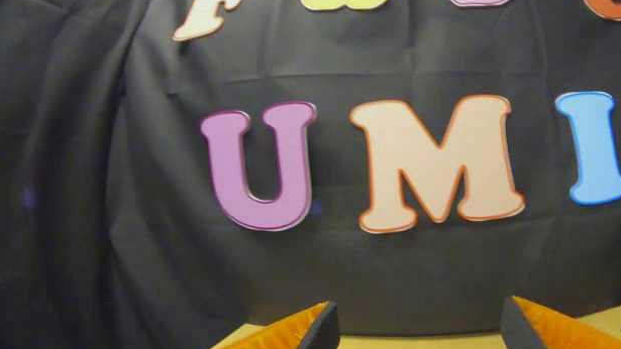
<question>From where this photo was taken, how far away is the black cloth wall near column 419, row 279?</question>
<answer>65.7cm</answer>
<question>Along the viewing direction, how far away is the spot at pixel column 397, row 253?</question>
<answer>66.5cm</answer>
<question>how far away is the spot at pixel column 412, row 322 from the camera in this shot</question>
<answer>67.4cm</answer>
